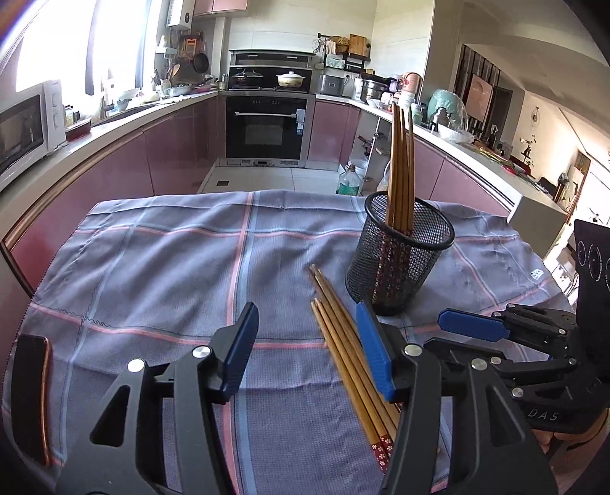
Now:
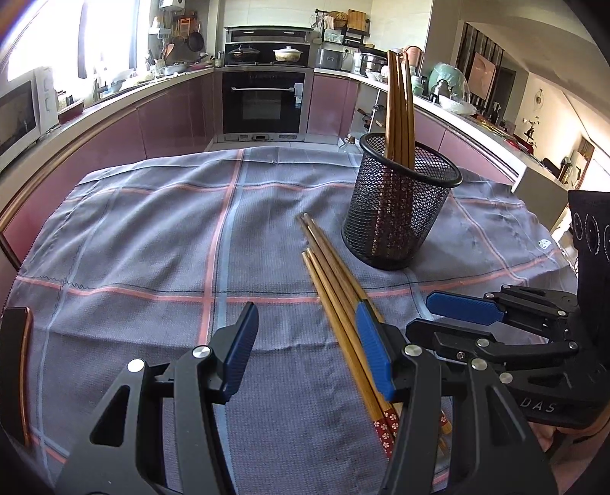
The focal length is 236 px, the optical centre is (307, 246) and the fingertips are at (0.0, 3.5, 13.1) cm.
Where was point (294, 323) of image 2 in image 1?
[305, 365]
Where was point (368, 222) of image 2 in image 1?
[370, 276]
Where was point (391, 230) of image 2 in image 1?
[390, 282]
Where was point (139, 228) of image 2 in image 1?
[157, 271]
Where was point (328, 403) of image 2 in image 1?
[334, 431]
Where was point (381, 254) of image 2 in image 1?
[380, 301]
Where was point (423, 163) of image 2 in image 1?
[421, 221]
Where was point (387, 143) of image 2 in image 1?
[389, 203]
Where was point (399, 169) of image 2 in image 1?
[398, 236]
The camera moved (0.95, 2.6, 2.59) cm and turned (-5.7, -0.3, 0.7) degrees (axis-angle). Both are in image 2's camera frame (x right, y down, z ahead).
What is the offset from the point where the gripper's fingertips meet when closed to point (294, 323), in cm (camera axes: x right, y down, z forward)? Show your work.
Match in image 1: (305, 365)
Lens distortion: small
With the camera's turn undone = (305, 365) rotated by (5.7, 0.3, -0.7) degrees = (308, 337)
Parallax in x = 308 - 294 = 14 px
Pixels from centre = 308 - 307 = 1 px
Depth = (focal length × move right - pixels from centre × move ahead) / parallax = (236 × 0.95 - 1 × 2.59) / 14 = (224.2 - 2.59) / 14 = 221.61 / 14 = 15.8 cm
Right of the camera ≈ -0.9 cm
Down from the camera ≈ 5.4 cm
Offset = (right, down, depth) - fingertips = (-0.9, 5.4, 15.8) - (0.0, 3.5, 13.1) = (-0.9, 1.9, 2.7) cm
Between the fingers? no
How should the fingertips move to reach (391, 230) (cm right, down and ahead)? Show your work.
Match in image 1: (390, 282)
Lens distortion: too large to triangulate
Depth by eye ≈ 17.8 cm
Right of the camera ≈ 6.7 cm
Down from the camera ≈ -1.2 cm
Offset = (right, down, depth) - fingertips = (6.7, -1.2, 17.8) - (0.0, 3.5, 13.1) = (6.7, -4.7, 4.7) cm
Between the fingers? no
